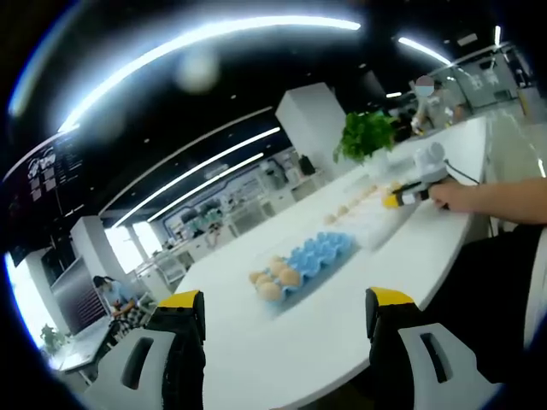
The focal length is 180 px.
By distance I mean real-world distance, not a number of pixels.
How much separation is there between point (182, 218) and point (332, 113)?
16.257ft

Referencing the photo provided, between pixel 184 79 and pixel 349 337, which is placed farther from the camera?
pixel 184 79

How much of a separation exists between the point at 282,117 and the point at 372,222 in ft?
13.82

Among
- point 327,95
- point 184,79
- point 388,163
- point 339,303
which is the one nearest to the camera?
point 339,303

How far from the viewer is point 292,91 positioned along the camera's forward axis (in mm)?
3252

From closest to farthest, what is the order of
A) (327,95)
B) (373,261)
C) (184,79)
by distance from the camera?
(373,261)
(184,79)
(327,95)

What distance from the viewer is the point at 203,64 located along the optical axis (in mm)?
1840

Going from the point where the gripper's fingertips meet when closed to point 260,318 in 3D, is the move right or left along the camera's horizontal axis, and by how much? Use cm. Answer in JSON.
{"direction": "left", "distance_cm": 4.3}

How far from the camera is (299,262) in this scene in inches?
15.66

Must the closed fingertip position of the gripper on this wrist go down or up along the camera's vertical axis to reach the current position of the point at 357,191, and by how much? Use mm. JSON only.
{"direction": "up", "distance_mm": 123}

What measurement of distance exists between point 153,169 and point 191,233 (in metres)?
2.33

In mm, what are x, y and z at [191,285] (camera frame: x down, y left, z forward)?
(368, 428, 718)

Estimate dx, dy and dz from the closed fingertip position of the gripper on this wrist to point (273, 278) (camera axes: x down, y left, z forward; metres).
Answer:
(0.105, 0.016, 0.248)

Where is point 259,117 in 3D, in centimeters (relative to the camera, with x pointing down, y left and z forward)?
(-232.8, 59.4, 429.2)

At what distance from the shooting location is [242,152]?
5.18 meters

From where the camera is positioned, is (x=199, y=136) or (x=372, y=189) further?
(x=199, y=136)

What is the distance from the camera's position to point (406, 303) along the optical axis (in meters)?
0.08

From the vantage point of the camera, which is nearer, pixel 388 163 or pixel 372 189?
pixel 372 189

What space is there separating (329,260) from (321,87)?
418.6 cm

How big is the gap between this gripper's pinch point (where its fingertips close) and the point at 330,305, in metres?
0.20

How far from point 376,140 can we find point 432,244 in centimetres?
68.7

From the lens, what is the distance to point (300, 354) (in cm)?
19.5

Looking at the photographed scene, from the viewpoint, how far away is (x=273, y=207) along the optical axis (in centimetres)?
299.0

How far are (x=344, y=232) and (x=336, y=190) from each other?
0.68m

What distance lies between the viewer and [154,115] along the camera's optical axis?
7.078 ft

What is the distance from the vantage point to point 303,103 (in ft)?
10.86

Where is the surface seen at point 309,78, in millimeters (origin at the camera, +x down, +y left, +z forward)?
(-2921, -623, 3331)
